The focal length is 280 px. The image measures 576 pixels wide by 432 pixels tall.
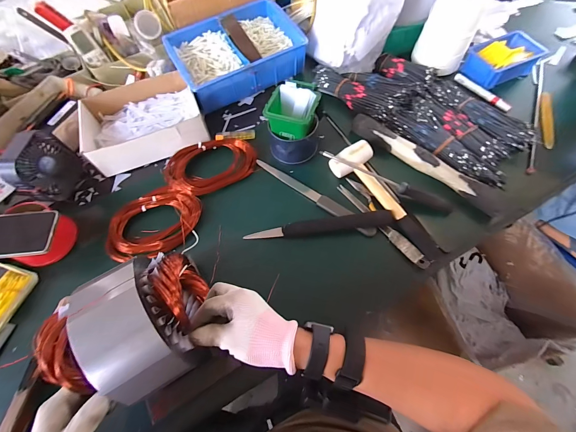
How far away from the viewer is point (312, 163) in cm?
59.5

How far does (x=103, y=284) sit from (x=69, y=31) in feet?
2.187

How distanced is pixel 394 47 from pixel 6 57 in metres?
1.065

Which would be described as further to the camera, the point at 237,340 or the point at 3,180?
the point at 3,180

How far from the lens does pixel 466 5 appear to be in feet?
1.895

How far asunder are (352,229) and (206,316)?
29.2cm

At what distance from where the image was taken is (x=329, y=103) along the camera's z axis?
0.655 meters

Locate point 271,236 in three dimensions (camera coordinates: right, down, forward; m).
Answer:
(-0.031, 0.037, 0.522)

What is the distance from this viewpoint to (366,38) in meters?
0.616

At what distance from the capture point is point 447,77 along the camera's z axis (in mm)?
678

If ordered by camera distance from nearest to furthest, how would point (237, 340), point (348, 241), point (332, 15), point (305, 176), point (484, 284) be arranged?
1. point (237, 340)
2. point (348, 241)
3. point (305, 176)
4. point (332, 15)
5. point (484, 284)

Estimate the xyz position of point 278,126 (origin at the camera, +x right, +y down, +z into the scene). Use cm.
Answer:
(-1.8, -16.9, 53.2)

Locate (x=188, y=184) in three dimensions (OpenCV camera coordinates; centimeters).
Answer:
(-21.0, -6.7, 59.7)

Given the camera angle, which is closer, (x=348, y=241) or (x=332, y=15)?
(x=348, y=241)

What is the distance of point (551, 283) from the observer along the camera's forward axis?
2.590 feet

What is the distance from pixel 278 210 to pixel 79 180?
45.3cm

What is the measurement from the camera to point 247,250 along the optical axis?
0.519 meters

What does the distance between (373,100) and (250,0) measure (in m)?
0.435

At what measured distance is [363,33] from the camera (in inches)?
24.02

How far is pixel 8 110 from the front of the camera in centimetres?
66.2

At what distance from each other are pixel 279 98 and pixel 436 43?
40.9 centimetres

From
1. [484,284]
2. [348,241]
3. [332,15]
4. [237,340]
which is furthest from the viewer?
[484,284]

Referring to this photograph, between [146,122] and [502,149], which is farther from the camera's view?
[146,122]
